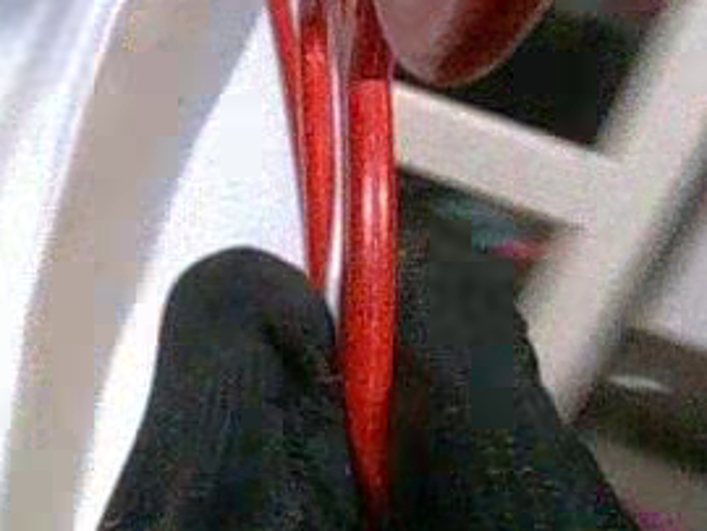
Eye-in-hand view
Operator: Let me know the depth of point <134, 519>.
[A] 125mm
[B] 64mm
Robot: B
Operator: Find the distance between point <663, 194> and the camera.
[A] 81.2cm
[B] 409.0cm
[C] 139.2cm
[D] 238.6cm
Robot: A
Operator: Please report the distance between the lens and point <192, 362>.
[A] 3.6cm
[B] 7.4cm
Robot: B
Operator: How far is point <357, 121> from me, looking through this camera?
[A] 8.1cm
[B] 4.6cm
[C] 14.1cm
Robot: A
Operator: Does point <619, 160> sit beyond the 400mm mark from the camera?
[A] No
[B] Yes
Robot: B
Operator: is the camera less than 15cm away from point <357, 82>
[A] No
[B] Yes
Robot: B
